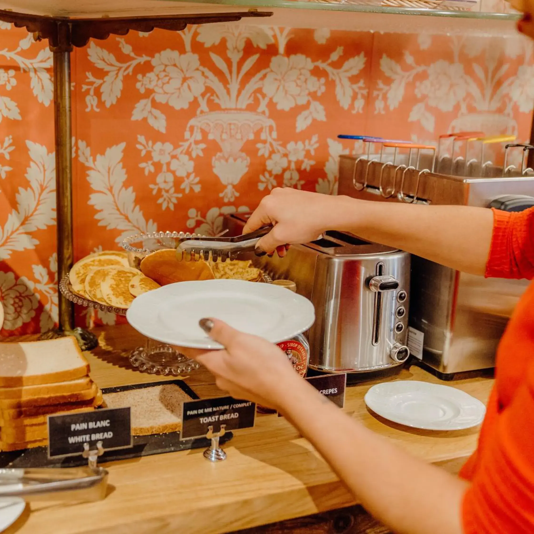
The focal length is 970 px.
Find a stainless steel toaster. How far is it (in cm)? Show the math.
Position in the image: (348, 298)
Edges: (247, 213), (404, 360)
Size in the image = √((404 - 247)² + (360 - 213)²) = 215 px
True size ≈ 26.5 cm
Distance = focal length × true size / size in the image = 970 × 26.5 / 215 = 119.6 cm
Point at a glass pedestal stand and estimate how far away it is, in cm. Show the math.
Position in the image: (142, 354)
Edges: (59, 283), (186, 374)
Size in the image = √((186 - 59)² + (374 - 283)²) = 156 px
True size ≈ 20.5 cm
Distance = focal length × true size / size in the image = 970 × 20.5 / 156 = 127.5 cm
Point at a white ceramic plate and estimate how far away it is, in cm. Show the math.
Position in the image: (223, 304)
Edges: (126, 313), (313, 310)
Size in the image = √((313 - 126)² + (313 - 310)²) = 187 px
True size ≈ 19.5 cm
Distance = focal length × true size / size in the image = 970 × 19.5 / 187 = 101.1 cm
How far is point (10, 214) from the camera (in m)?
1.325
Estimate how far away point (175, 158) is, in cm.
139.6
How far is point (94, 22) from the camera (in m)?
1.171
